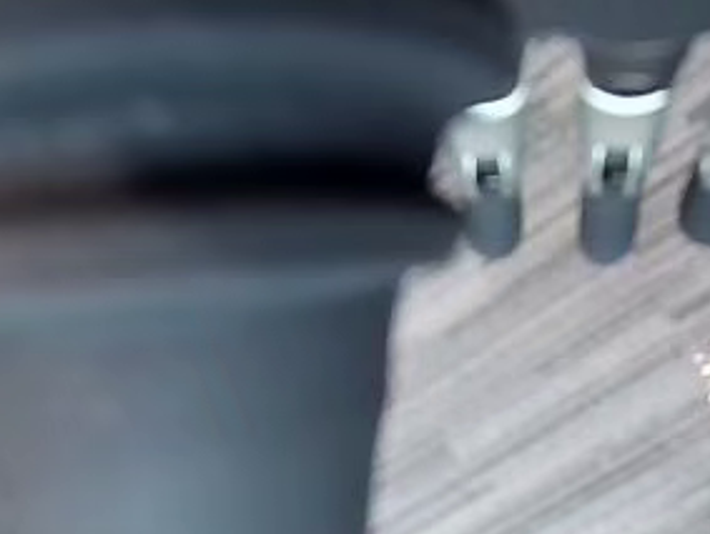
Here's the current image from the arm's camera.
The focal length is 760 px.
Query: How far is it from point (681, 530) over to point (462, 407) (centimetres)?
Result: 21.2 cm
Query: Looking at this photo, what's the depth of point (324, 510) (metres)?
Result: 0.060 m
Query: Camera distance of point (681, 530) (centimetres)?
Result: 53.2 cm
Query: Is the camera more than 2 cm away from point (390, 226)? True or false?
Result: true
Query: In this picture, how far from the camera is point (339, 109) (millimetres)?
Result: 53 mm
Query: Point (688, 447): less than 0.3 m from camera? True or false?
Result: false
